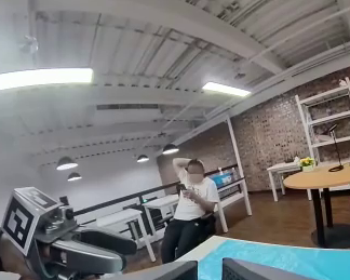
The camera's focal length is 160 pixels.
Please report the distance between the lens and the spot at pixel (230, 28). -> 2.04 m
1 m: is the spot at pixel (300, 126) farther than that from the camera? True or false? -> true
Is the spot at pixel (112, 70) less than 4 m from the camera? True or false? -> true
How far would I have to move to get from the spot at pixel (230, 28) to the spot at pixel (212, 167) in a straight line? -> 4.14 m
What's the range from the camera to the spot at pixel (212, 167)? -> 5.32 m
Order the spot at pixel (139, 266) and the spot at pixel (209, 73) by distance to the camera: which is closest? -> the spot at pixel (139, 266)
Compute the norm of the vector from the spot at pixel (139, 266) to the spot at pixel (160, 77). -> 3.21 m
